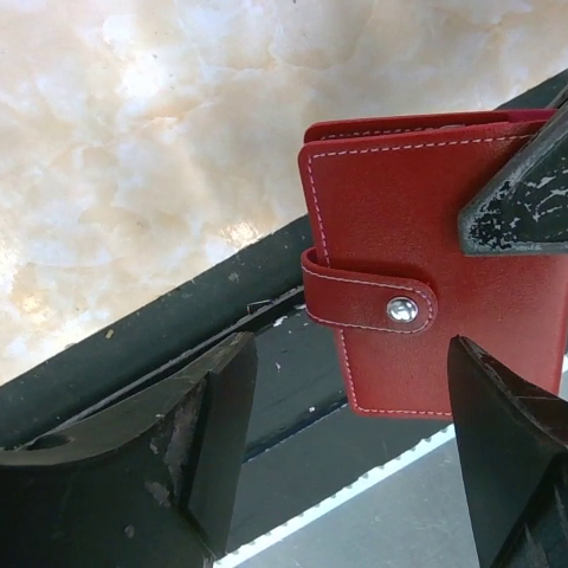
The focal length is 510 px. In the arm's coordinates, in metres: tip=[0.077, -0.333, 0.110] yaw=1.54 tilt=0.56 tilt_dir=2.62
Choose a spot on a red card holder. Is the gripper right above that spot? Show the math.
Red card holder: at (397, 170)
Spot straight below the gripper: (331, 322)
Gap right in the picture ≈ 0.015 m
Gap up in the picture ≈ 0.050 m
Picture right, in the arm's axes = (cos(yaw), sin(yaw)) = (cos(1.54), sin(1.54)) = (0.031, 1.000)
Picture up, in the arm's axes = (-sin(yaw), cos(yaw)) = (-1.000, 0.031)
Move = gap right × picture right + gap up × picture up = 0.015 × (0.031, 1.000) + 0.050 × (-1.000, 0.031) = (-0.050, 0.017) m
Goal = tip + move = (0.077, -0.333) + (-0.050, 0.017) = (0.027, -0.316) m
Length of the move = √((-0.050)² + 0.017²) = 0.053 m
Lined up (within 0.02 m)? 0.053 ≥ 0.02, so no
